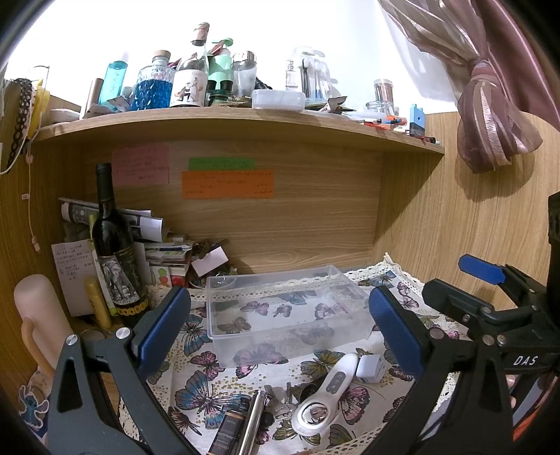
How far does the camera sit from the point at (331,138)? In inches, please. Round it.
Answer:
15 inches
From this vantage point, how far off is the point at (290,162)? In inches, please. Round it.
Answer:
19 inches
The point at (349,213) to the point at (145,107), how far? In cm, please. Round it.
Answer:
52 centimeters
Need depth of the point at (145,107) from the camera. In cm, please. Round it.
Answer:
22 centimeters
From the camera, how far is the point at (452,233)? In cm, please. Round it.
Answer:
35 centimeters
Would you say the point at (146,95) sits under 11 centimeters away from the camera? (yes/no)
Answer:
no
